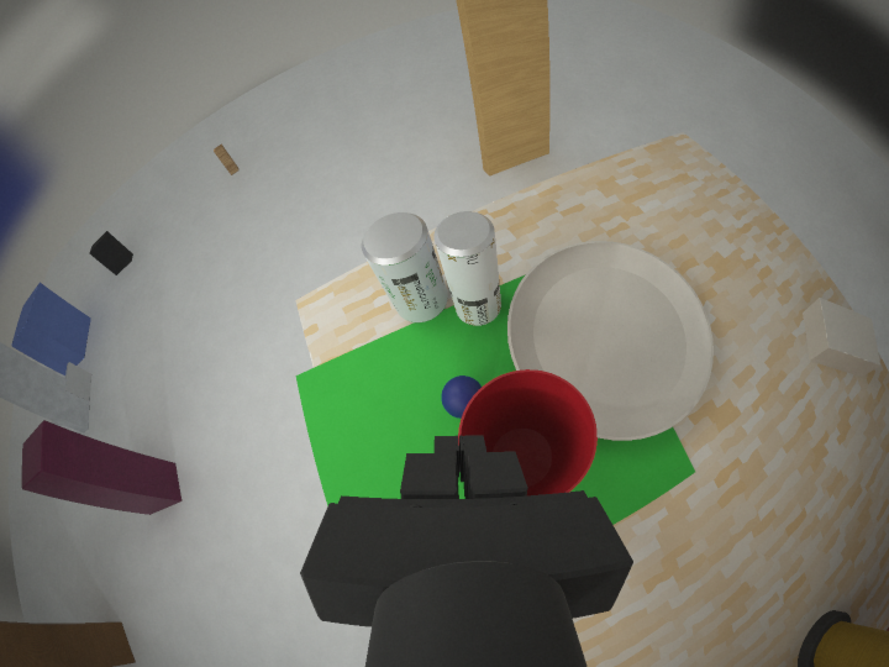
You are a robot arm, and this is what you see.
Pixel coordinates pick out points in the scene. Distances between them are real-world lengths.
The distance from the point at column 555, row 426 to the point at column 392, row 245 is 21.9 cm.
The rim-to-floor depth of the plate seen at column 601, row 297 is 1.6 cm.
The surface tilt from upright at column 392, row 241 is 90°.
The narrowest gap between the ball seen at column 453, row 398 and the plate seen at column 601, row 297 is 3.8 cm.
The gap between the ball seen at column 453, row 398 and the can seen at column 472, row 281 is 6.7 cm.
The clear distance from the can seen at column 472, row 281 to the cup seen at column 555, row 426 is 10.8 cm.
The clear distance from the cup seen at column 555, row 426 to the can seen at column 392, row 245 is 14.1 cm.
